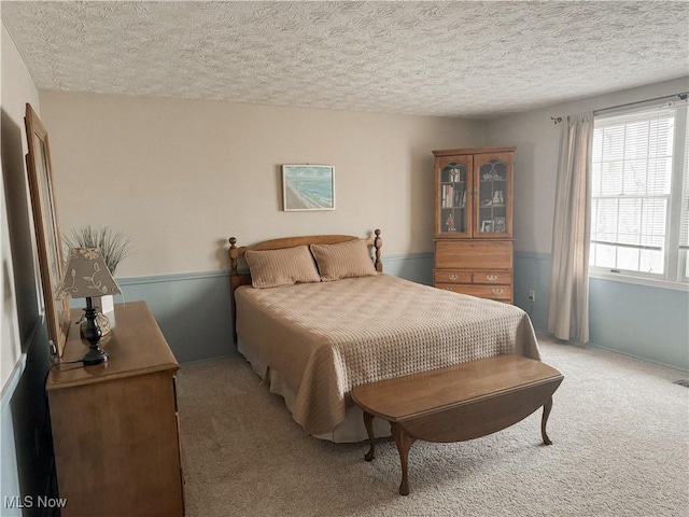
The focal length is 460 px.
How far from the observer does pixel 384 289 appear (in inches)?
157

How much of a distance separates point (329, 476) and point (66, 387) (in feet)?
4.36

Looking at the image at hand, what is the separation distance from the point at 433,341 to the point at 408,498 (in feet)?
2.86

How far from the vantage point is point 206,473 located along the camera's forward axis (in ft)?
8.03

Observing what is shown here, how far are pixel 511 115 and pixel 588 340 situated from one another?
2.47 metres

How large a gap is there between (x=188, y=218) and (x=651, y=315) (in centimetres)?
401

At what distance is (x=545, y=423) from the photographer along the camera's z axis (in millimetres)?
2656

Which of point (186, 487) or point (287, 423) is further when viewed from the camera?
point (287, 423)

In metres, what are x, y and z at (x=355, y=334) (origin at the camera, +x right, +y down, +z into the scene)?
(0.06, 0.43, 2.64)

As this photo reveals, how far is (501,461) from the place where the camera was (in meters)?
2.50

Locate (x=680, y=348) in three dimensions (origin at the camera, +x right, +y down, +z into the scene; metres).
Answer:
(2.68, 0.71, 3.70)

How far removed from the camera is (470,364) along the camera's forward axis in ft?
9.18

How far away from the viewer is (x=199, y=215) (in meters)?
4.11

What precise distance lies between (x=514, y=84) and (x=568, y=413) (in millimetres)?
2495

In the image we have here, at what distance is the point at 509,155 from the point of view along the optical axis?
185 inches

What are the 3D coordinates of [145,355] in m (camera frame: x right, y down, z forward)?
(-0.88, 0.43, 2.07)

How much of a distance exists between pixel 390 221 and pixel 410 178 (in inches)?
21.0

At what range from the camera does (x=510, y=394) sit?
7.93 ft

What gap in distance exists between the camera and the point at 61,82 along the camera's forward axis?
3314 mm

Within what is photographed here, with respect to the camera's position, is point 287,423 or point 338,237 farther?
point 338,237

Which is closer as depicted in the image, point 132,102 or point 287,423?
point 287,423

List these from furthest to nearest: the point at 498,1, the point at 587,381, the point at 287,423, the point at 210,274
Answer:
the point at 210,274 → the point at 587,381 → the point at 287,423 → the point at 498,1

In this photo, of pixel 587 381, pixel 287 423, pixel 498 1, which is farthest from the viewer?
pixel 587 381
